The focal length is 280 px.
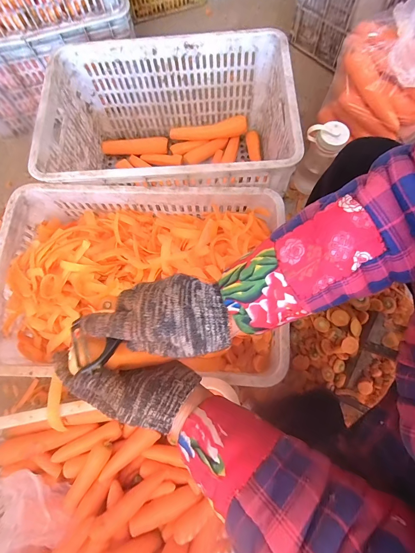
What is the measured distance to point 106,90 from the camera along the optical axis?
723 millimetres

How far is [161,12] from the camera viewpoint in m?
1.031

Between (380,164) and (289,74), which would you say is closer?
(380,164)

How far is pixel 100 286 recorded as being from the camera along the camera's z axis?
533 mm

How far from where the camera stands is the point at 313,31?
902 mm

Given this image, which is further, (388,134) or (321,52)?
(321,52)

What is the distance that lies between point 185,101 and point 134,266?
49.9 centimetres

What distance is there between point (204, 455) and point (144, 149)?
828 millimetres

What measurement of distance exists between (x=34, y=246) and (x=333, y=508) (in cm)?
61.3

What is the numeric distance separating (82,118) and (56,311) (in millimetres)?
516

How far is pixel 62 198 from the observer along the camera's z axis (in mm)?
571

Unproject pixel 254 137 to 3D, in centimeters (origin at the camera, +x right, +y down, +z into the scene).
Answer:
(13.6, -40.0, 81.4)

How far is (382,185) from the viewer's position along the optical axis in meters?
0.225

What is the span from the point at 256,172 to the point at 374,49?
1.304ft

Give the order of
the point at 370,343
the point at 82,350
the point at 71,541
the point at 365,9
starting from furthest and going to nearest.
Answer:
the point at 365,9, the point at 370,343, the point at 71,541, the point at 82,350

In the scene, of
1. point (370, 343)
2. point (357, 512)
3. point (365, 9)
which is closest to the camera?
point (357, 512)

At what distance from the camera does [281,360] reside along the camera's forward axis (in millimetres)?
443

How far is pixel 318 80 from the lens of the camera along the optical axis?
98.5 centimetres

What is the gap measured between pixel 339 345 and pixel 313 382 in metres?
0.109

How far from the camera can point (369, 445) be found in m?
0.293

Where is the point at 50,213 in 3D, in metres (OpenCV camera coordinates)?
(-0.343, -0.138, 0.618)

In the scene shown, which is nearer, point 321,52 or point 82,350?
point 82,350

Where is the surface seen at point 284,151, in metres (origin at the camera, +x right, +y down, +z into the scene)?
(0.158, -0.258, 0.585)
